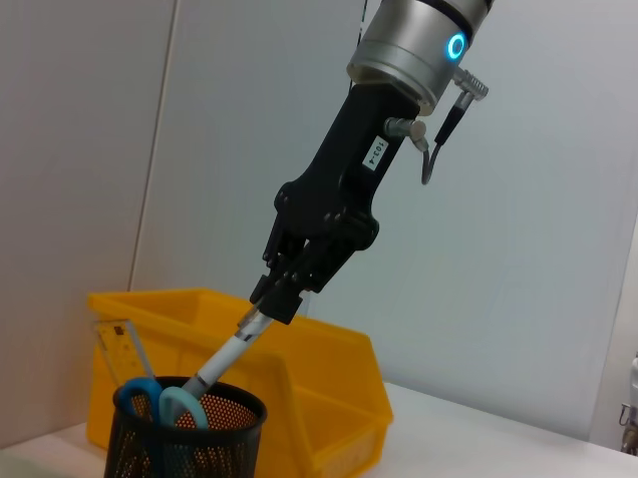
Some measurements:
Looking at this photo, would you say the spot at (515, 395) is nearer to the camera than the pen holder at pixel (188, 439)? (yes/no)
No.
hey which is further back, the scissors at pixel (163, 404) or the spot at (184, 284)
spot at (184, 284)
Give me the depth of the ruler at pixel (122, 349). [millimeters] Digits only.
327
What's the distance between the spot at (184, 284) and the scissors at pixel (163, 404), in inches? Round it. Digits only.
13
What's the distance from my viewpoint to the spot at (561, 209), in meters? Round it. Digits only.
0.78
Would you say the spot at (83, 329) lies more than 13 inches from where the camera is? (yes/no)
Yes.
